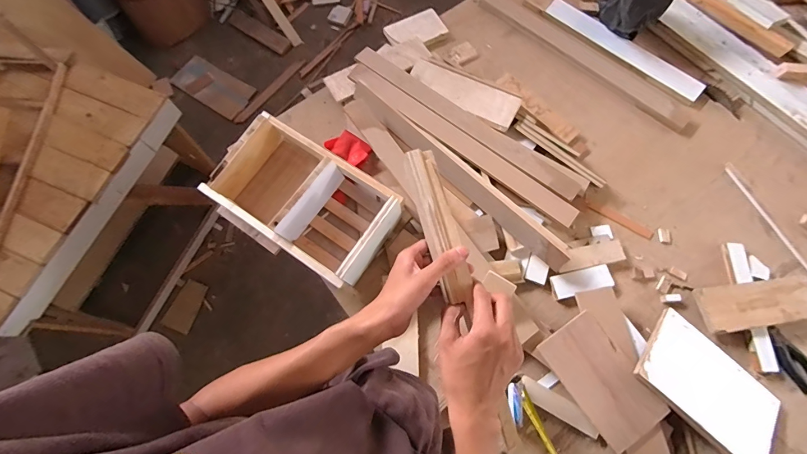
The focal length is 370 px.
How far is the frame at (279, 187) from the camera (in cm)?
77.7
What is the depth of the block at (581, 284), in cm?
76.2
